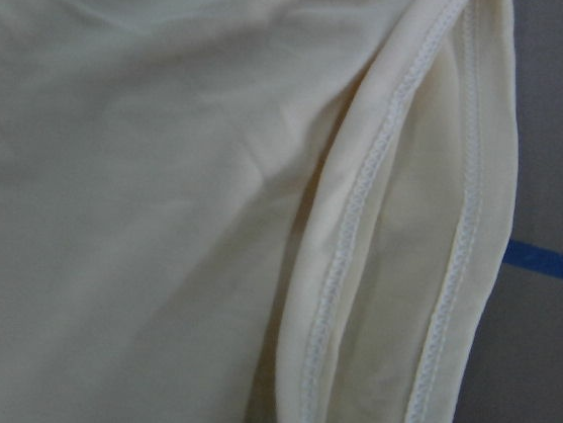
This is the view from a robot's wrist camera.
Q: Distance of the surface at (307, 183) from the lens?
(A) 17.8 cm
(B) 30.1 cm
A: (A) 17.8 cm
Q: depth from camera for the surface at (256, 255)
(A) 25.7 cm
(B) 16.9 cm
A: (B) 16.9 cm
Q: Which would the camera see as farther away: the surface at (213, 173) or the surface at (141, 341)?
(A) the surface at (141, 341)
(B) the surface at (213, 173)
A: (B) the surface at (213, 173)
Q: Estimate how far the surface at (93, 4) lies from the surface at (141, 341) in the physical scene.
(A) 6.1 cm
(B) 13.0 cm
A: (B) 13.0 cm
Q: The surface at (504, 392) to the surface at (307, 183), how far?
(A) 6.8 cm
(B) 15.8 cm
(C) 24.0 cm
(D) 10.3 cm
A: (D) 10.3 cm
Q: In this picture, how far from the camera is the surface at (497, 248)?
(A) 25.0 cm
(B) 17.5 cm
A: (B) 17.5 cm
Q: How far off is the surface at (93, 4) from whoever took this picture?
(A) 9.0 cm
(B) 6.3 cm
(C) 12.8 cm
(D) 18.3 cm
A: (D) 18.3 cm
